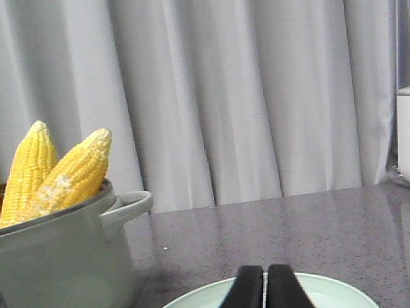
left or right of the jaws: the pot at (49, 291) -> Left.
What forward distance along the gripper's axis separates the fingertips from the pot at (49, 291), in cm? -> Approx. 18.5 centimetres.
